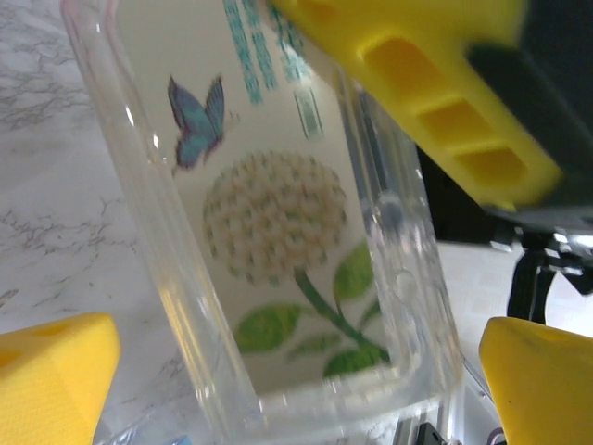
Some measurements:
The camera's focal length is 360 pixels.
Give me the direct distance from point (452, 256) to point (27, 301). [centimetres] A rough figure will do. Answer in JSON.
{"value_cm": 54}
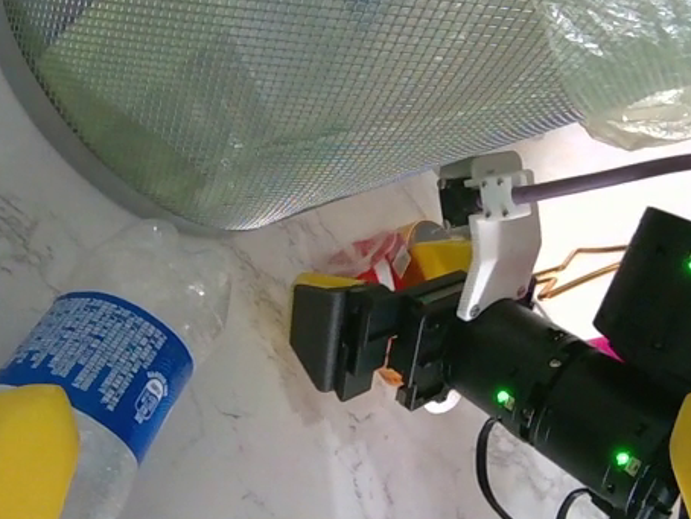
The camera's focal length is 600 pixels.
Give me the direct distance from point (254, 124) to point (483, 256). [centimetres] A rough figure will do. Answer in JSON.
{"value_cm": 12}
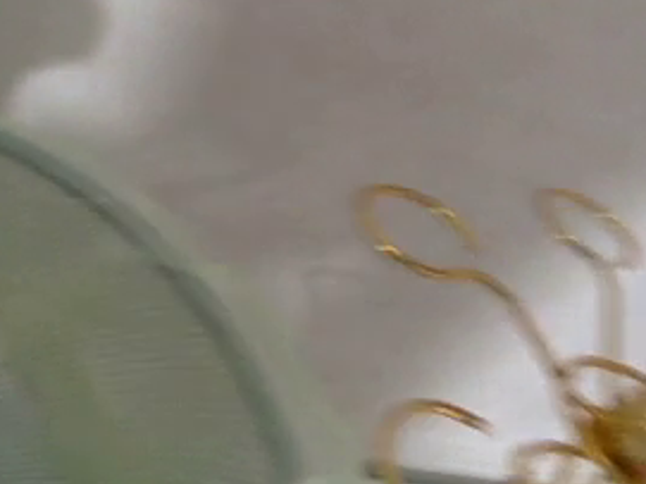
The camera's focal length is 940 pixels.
Give me the direct distance from point (561, 320) to point (308, 146). [centimetres] A rough figure will do. Answer in JSON.
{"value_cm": 24}
